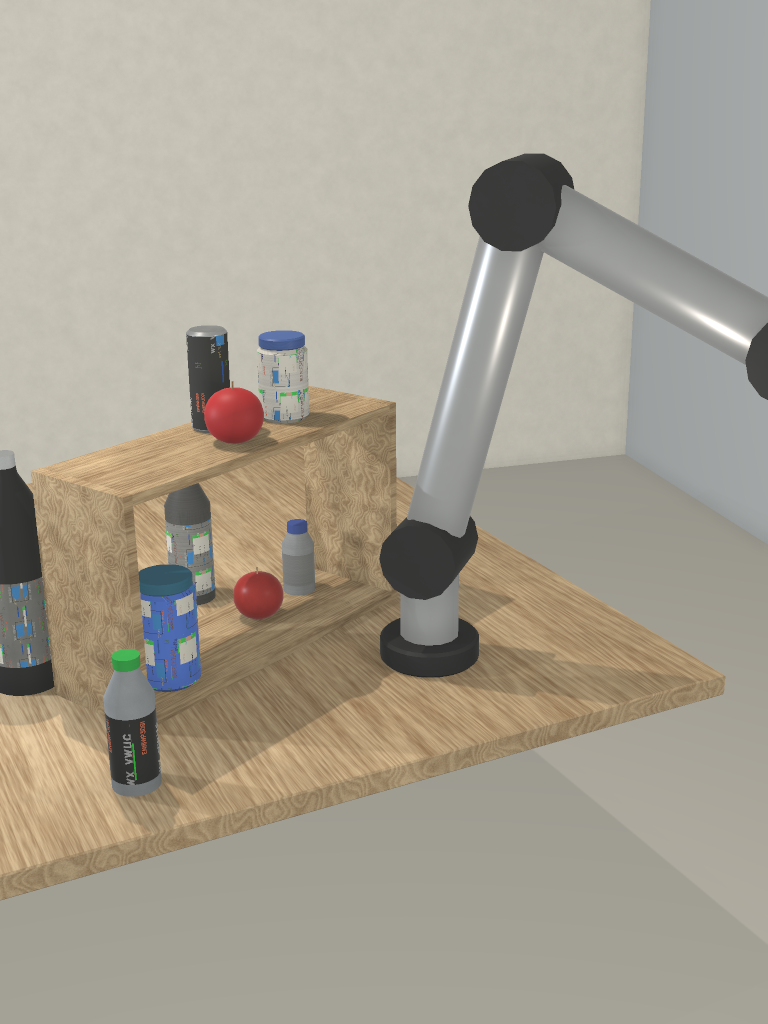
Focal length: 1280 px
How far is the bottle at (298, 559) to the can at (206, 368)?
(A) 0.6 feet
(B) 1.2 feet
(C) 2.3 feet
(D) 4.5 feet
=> B
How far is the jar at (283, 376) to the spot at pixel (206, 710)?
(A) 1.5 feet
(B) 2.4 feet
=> A
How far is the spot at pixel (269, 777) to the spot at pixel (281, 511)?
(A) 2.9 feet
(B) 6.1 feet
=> A
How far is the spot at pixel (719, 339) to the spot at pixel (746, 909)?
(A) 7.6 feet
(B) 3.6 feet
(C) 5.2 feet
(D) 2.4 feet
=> C
